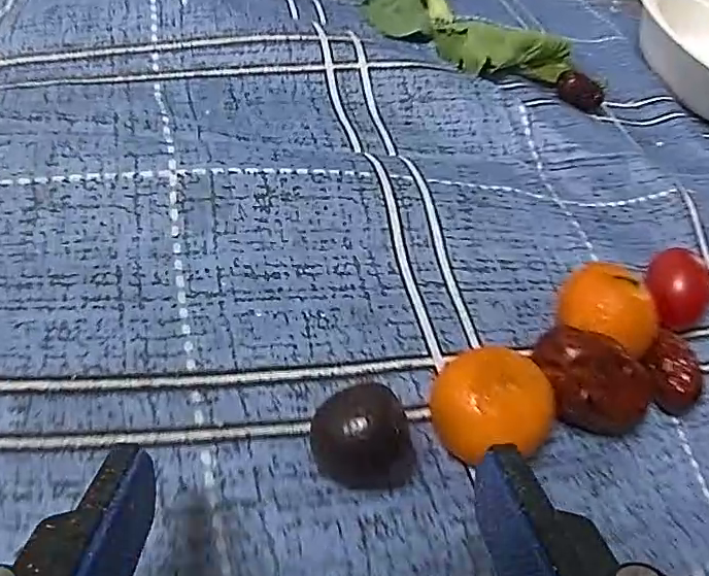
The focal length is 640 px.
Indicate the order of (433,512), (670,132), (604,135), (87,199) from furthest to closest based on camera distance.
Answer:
(670,132) → (604,135) → (87,199) → (433,512)

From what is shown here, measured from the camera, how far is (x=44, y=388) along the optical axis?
14.5cm

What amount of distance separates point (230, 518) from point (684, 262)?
0.183 m

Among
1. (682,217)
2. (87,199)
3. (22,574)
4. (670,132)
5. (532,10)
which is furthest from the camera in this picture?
(532,10)

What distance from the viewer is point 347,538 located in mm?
144

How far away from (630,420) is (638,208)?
126mm

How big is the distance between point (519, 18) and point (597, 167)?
158mm

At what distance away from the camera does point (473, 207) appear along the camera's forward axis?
8.84 inches

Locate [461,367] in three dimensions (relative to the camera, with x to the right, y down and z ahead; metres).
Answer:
(0.028, 0.020, 0.161)

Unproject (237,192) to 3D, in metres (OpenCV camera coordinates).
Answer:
(-0.038, -0.031, 0.201)

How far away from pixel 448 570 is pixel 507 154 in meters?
0.175

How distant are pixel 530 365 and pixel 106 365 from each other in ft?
0.363

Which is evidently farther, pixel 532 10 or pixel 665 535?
pixel 532 10

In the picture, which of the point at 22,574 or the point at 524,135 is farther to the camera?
the point at 524,135

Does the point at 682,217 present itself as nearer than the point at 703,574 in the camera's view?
No

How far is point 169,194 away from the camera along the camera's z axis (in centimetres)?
19.3

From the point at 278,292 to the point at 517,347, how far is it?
0.255 feet

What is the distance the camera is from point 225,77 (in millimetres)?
240

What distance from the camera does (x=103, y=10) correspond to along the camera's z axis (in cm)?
25.3

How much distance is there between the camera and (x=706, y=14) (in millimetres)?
391

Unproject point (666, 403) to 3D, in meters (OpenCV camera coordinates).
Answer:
(0.105, 0.038, 0.192)

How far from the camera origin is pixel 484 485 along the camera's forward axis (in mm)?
108

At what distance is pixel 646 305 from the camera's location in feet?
0.629
